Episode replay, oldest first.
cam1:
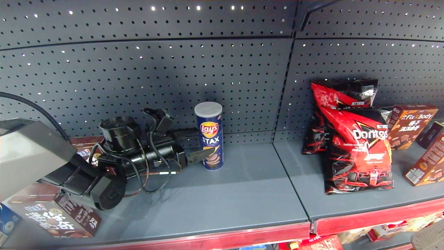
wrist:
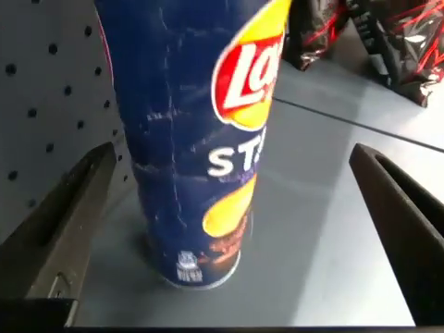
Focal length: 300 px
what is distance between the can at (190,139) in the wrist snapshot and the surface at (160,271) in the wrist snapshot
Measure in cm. 12.1 cm or so.
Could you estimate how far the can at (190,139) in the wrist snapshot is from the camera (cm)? Roughly 11.0 cm.
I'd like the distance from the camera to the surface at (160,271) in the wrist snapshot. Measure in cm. It's roughly 19.7 cm from the lens.
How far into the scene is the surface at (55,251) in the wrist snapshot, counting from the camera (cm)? 7.4 cm or so.
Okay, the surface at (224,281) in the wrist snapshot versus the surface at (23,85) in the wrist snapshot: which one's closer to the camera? Looks like the surface at (23,85) in the wrist snapshot.
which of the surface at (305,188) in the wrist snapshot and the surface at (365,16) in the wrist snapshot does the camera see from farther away Looks like the surface at (365,16) in the wrist snapshot.
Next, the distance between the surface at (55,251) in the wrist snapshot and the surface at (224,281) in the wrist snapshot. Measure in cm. roughly 14.6 cm
